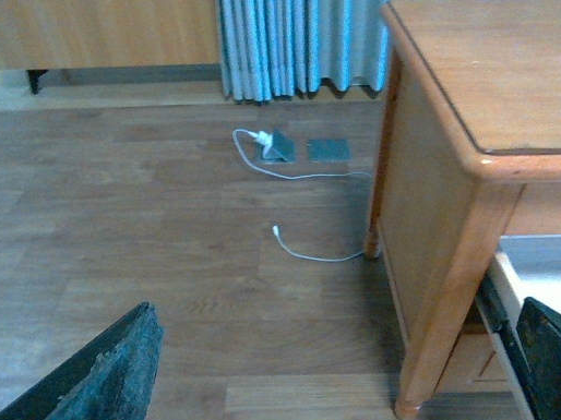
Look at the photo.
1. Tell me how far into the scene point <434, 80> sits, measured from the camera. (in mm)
~432 mm.
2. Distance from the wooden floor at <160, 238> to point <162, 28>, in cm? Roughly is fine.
~84 cm.
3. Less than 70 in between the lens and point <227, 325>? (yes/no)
Yes.
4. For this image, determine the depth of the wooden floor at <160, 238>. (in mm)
~1036 mm.
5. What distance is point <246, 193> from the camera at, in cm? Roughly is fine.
~116 cm.
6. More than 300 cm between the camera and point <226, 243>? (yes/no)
No.
